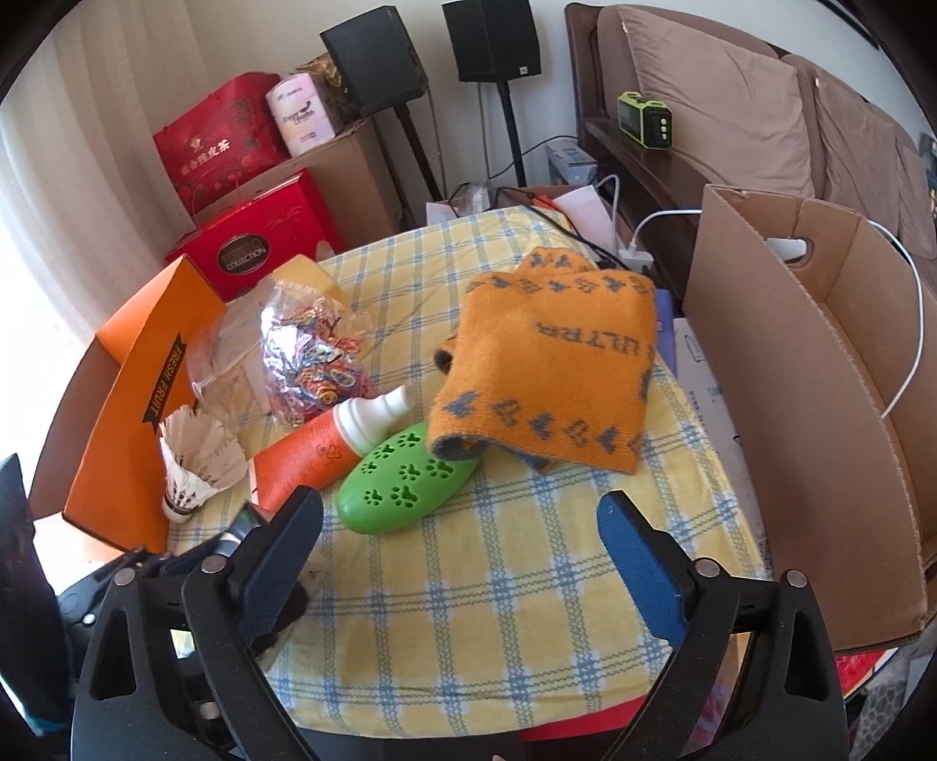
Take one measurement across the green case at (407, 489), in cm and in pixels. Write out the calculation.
Real size ≈ 4.2 cm
Edges: (373, 449), (430, 515)
Apparent size = √((430 − 373)² + (515 − 449)²) = 87 px
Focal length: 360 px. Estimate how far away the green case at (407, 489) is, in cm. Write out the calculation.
Distance = focal length × real size ÷ apparent size = 360 × 4.2 ÷ 87 = 17.4 cm
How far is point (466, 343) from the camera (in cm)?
17.2
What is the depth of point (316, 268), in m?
0.232
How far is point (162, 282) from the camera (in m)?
0.292
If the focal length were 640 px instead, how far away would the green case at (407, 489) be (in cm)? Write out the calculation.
Distance = focal length × real size ÷ apparent size = 640 × 4.2 ÷ 87 = 30.9 cm
